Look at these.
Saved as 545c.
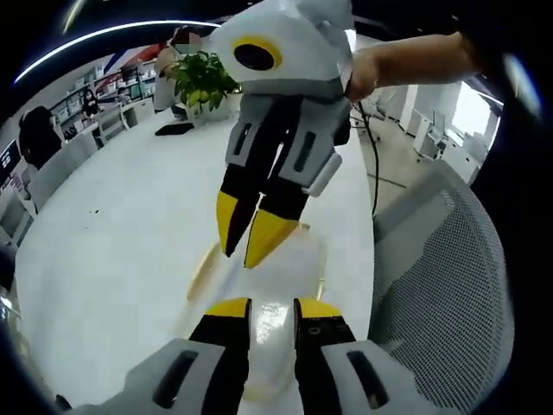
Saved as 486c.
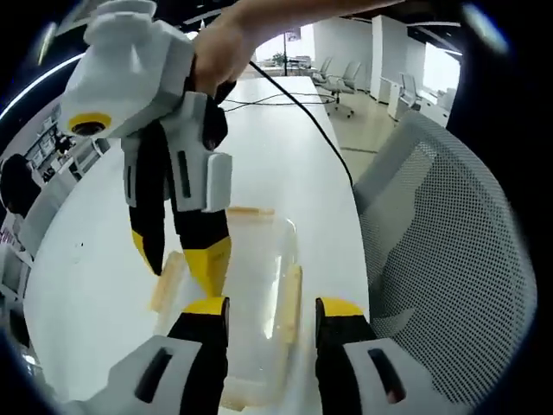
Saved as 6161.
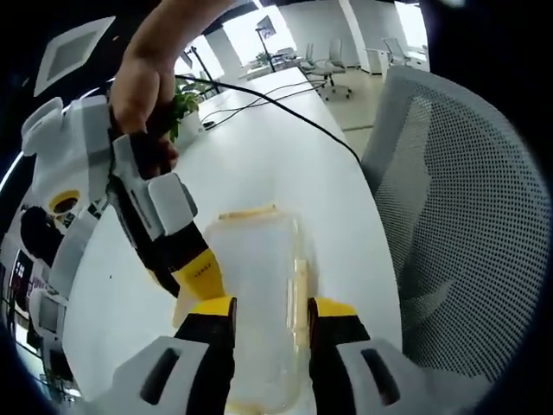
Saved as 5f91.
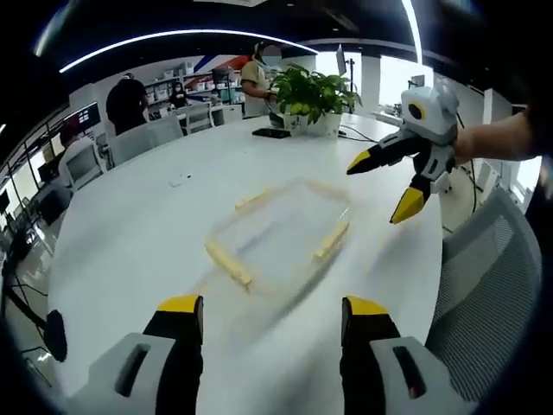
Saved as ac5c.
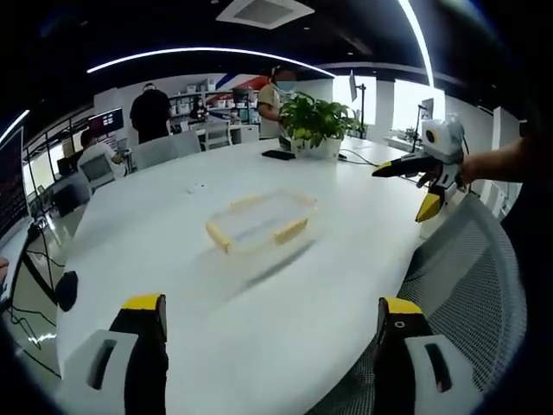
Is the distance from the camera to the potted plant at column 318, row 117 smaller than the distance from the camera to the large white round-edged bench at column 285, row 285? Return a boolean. False
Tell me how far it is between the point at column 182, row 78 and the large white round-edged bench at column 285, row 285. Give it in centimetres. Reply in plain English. The vector from the point at column 182, row 78 to the large white round-edged bench at column 285, row 285 has a length of 662.4 cm.
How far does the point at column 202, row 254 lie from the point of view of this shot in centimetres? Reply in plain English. The range from the camera to the point at column 202, row 254 is 30.0 cm.
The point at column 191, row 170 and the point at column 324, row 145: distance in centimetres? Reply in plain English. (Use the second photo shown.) Between the point at column 191, row 170 and the point at column 324, row 145, the distance is 37.5 cm.
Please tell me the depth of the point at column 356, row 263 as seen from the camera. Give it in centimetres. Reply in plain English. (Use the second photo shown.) The camera sees the point at column 356, row 263 at a depth of 20.9 cm.
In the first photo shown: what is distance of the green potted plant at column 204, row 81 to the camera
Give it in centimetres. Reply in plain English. The range from the camera to the green potted plant at column 204, row 81 is 50.0 cm.
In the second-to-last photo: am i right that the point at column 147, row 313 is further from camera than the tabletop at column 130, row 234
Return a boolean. False
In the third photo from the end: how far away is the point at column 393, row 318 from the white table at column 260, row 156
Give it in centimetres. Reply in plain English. The straight-line distance between the white table at column 260, row 156 and the point at column 393, row 318 is 36.9 cm.
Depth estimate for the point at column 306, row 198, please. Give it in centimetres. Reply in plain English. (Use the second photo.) Measured from the camera, the point at column 306, row 198 is 28.8 cm away.
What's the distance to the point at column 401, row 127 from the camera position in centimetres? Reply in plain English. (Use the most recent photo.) The camera is separated from the point at column 401, row 127 by 373.9 cm.
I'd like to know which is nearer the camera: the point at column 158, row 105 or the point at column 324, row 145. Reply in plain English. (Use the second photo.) Comparing the point at column 158, row 105 and the point at column 324, row 145, the smaller distance from the camera belongs to the point at column 158, row 105.
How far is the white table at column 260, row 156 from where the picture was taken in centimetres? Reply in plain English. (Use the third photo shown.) In camera coordinates, the white table at column 260, row 156 has a depth of 38.0 cm.
